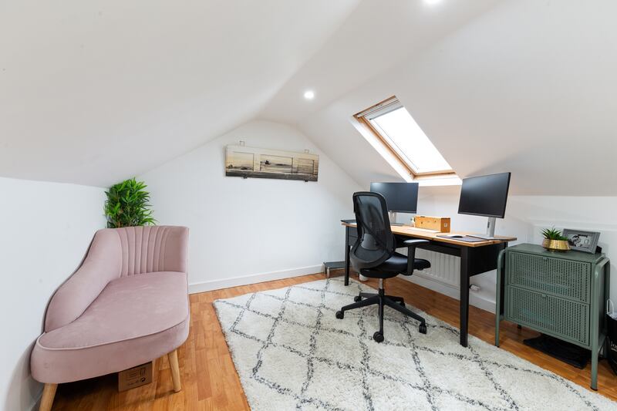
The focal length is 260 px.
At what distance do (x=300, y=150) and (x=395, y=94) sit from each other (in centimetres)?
166

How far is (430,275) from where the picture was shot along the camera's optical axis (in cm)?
316

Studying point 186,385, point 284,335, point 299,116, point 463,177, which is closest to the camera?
point 186,385

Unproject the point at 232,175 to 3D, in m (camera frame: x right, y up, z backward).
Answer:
(-0.92, 0.37, -3.16)

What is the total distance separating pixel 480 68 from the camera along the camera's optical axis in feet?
5.41

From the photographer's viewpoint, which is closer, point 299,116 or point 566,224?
point 566,224

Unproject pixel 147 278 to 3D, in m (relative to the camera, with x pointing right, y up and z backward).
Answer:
(-1.26, -0.57, -2.03)

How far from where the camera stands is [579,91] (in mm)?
1469

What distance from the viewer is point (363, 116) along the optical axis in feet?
9.31

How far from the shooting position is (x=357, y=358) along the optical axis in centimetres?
180

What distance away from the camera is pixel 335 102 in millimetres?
2775

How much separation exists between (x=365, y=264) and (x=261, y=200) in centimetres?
172

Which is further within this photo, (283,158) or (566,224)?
(283,158)

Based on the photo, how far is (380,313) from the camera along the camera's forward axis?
85.0 inches

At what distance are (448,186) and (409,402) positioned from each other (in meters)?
2.19

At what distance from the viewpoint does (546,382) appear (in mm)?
1582

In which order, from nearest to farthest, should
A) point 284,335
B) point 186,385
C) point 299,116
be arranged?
point 186,385 → point 284,335 → point 299,116

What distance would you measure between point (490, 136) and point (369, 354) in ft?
6.22

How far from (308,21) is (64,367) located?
193cm

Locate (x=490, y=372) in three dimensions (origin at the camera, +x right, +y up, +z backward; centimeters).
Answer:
(116, -107, -166)

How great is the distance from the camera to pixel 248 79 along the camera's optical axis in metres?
1.60

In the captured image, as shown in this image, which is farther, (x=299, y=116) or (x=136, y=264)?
(x=299, y=116)

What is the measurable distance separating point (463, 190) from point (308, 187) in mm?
1914
